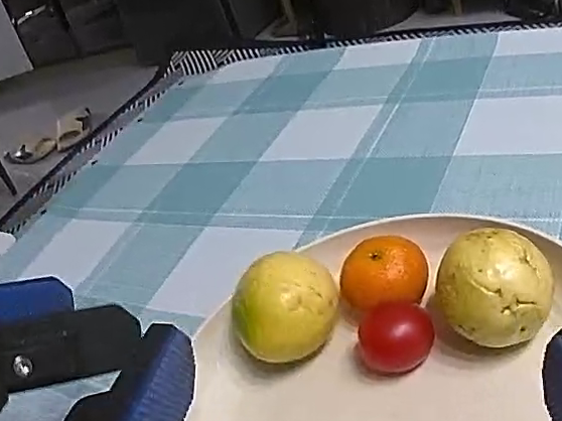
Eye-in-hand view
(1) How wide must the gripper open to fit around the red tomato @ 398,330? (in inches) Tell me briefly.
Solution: About 1.2 inches.
